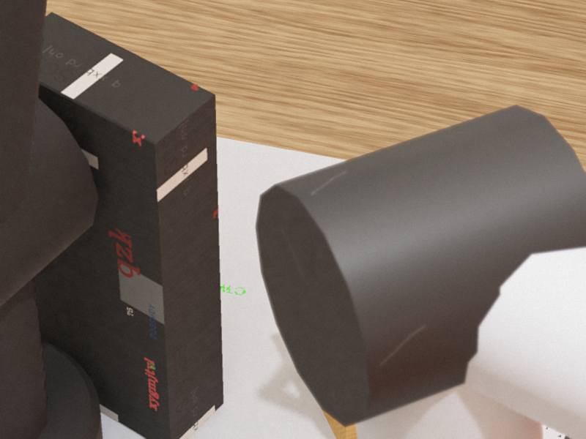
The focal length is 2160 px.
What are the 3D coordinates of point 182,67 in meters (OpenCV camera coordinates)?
(-0.134, -0.185, 2.623)

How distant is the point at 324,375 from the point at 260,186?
532 mm

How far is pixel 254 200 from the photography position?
109.9cm

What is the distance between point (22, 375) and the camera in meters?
0.903

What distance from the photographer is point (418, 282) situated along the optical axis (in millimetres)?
546

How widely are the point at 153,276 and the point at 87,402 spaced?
8.4 centimetres

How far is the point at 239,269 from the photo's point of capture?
1.063m

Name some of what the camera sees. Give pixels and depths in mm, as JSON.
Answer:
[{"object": "box", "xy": [138, 236], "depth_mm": 891}]

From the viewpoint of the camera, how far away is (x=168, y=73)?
2.876 ft

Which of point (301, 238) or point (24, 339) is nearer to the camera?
point (301, 238)

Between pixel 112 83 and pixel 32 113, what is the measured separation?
74 millimetres

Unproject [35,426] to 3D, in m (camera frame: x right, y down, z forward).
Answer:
(-0.111, 0.089, 0.932)

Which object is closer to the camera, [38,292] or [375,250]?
[375,250]

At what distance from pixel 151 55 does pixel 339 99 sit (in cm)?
24.2

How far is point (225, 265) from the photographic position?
1065mm

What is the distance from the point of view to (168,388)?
0.947 meters

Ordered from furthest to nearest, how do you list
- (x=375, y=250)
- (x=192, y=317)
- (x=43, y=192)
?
(x=192, y=317)
(x=43, y=192)
(x=375, y=250)

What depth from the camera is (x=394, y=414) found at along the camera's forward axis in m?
0.581
